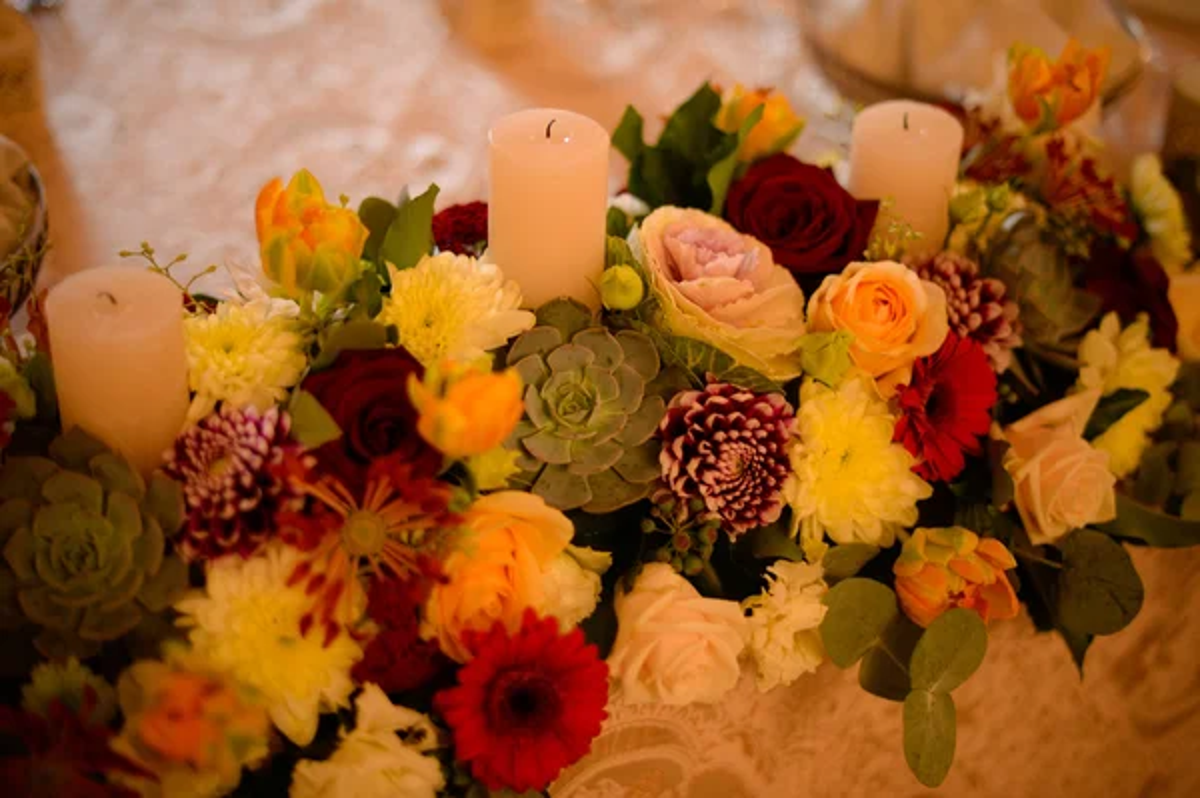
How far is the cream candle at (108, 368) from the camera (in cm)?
63.8
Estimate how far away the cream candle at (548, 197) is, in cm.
74.0
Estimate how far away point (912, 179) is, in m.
0.916
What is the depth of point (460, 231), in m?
0.847
